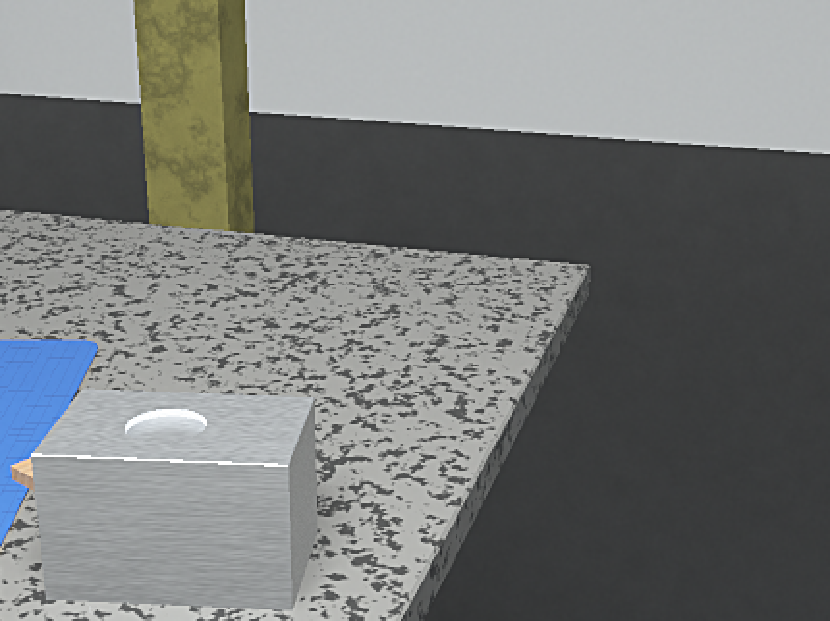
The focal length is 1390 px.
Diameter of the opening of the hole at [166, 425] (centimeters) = 3.8
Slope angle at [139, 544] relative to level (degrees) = 90
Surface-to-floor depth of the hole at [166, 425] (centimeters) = 0.4
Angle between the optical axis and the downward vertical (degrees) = 70
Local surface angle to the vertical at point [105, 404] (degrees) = 90
